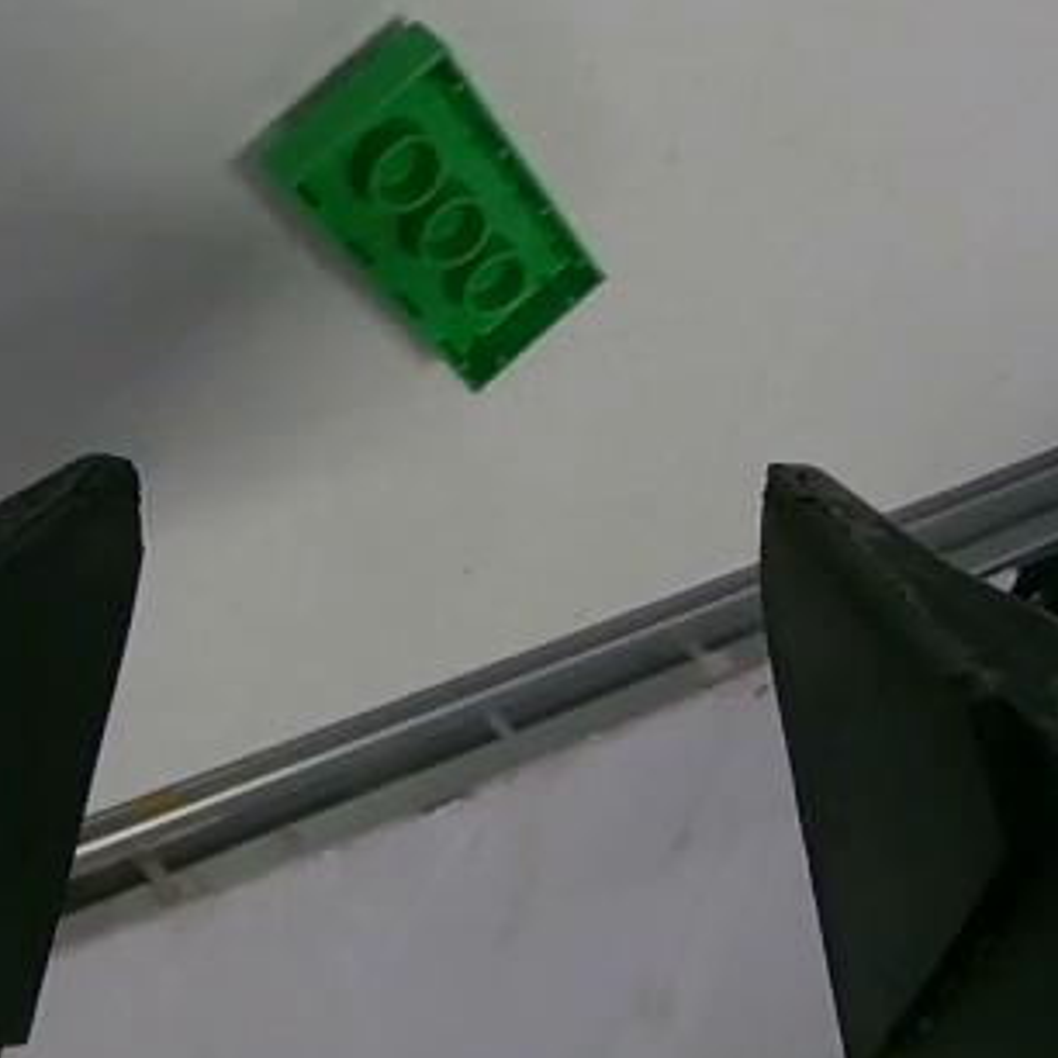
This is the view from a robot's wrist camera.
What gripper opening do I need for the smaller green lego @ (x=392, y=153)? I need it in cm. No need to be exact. Approximately 3 centimetres.
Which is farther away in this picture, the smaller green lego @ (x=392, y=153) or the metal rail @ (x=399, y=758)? The metal rail.
